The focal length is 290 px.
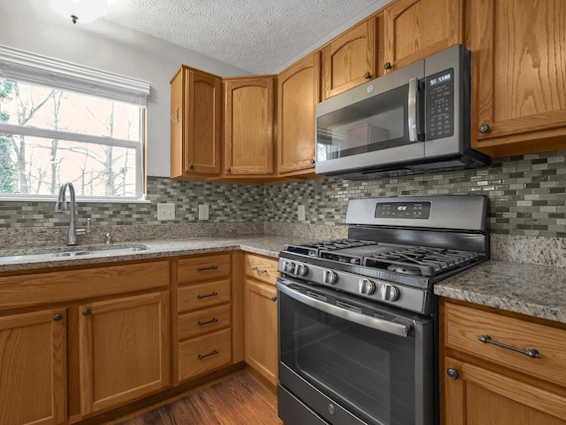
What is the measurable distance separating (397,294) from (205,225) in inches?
72.2

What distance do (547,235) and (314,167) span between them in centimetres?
118

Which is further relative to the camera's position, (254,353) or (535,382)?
(254,353)

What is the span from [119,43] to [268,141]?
51.3 inches

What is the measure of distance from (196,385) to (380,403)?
1.26 meters

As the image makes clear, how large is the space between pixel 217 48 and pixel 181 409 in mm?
2617

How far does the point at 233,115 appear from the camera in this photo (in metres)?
2.28

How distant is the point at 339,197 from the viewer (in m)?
2.11

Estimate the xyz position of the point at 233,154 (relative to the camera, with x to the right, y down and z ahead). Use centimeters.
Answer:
(-39, -45, 228)

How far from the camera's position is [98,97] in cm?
210

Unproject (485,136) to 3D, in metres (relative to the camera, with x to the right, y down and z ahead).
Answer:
(0.81, -0.30, 1.18)

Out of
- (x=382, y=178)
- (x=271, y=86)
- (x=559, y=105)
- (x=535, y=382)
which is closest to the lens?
(x=535, y=382)

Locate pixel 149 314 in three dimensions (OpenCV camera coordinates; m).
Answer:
(-0.76, 0.58, 1.65)

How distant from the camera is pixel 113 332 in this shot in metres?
1.54

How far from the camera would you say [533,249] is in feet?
4.16

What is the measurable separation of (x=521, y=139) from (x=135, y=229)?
7.53 ft

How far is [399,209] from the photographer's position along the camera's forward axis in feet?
5.52

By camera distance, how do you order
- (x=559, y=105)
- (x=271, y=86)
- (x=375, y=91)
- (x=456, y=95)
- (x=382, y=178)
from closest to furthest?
1. (x=559, y=105)
2. (x=456, y=95)
3. (x=375, y=91)
4. (x=382, y=178)
5. (x=271, y=86)

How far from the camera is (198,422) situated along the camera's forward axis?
5.14ft

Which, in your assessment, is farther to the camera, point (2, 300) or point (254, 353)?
point (254, 353)

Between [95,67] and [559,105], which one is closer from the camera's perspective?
[559,105]

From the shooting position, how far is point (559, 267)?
1.20 meters

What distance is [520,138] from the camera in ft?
3.62
